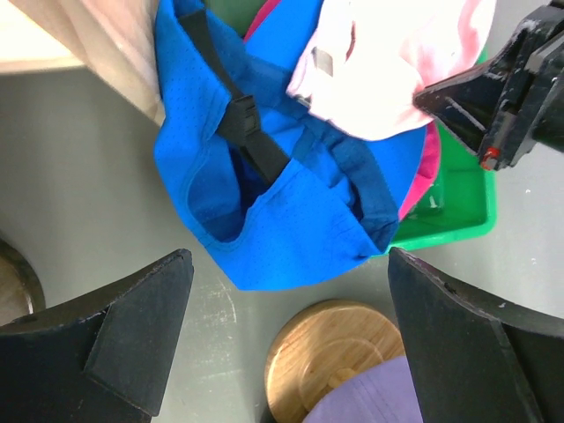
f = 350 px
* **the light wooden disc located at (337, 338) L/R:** right
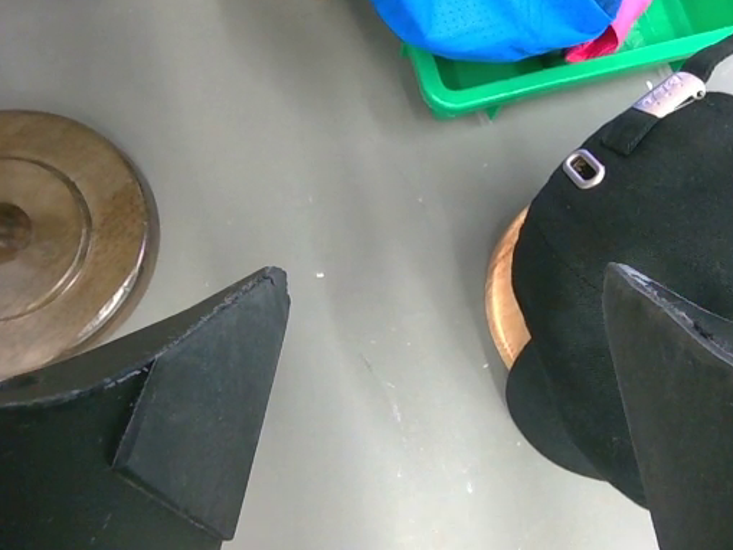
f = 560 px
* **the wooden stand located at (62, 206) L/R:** left
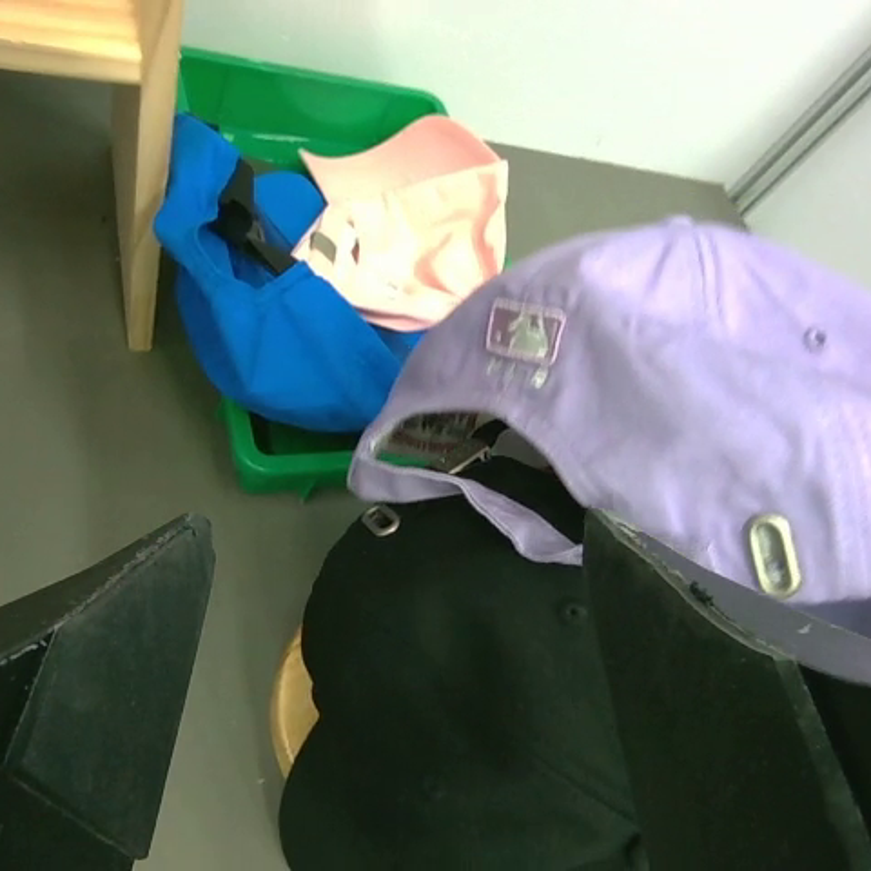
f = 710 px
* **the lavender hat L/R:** right
